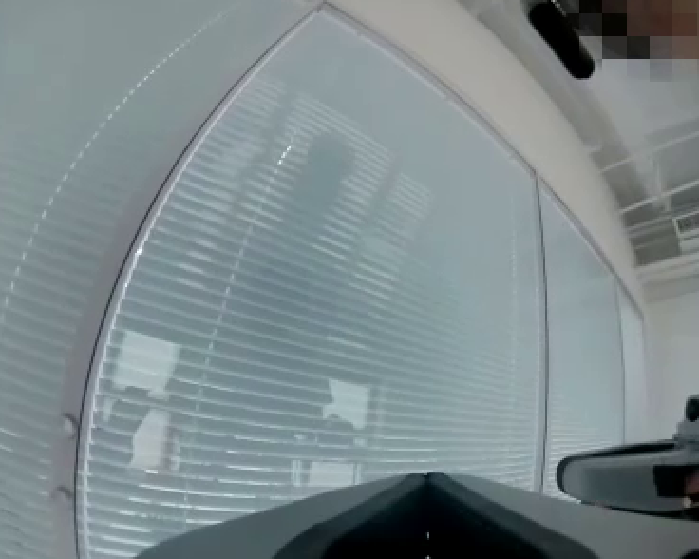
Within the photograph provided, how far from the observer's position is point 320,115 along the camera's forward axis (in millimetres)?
659

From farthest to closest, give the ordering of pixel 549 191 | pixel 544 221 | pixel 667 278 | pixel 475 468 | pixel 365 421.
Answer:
pixel 667 278 > pixel 549 191 > pixel 544 221 > pixel 475 468 > pixel 365 421

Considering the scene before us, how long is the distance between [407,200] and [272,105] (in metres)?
0.366

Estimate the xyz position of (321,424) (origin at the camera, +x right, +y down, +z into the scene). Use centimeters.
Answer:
(-5.5, 23.7, 44.5)

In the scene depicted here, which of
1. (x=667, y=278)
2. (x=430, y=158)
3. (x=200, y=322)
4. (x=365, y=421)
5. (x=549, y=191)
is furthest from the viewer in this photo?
(x=667, y=278)

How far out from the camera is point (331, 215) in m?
0.588

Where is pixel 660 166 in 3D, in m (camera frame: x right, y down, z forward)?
(2.513, -1.190, 1.563)

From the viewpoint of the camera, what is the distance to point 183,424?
14.44 inches

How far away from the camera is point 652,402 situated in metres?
1.507

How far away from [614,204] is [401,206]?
277.4 centimetres

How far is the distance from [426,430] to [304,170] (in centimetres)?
58.6

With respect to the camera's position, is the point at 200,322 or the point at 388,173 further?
the point at 388,173

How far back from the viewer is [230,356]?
0.429m

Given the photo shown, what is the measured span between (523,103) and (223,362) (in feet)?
6.011

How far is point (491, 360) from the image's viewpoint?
2.164 feet

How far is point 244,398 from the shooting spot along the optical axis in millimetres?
415

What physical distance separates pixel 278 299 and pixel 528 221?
0.966 metres

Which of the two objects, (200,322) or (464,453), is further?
(464,453)

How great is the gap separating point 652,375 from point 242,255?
3275mm

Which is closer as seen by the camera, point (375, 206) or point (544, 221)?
point (375, 206)

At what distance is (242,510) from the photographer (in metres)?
0.347

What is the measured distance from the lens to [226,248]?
1.581 feet

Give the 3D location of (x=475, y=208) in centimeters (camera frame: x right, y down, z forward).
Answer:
(37.0, -23.1, 82.4)
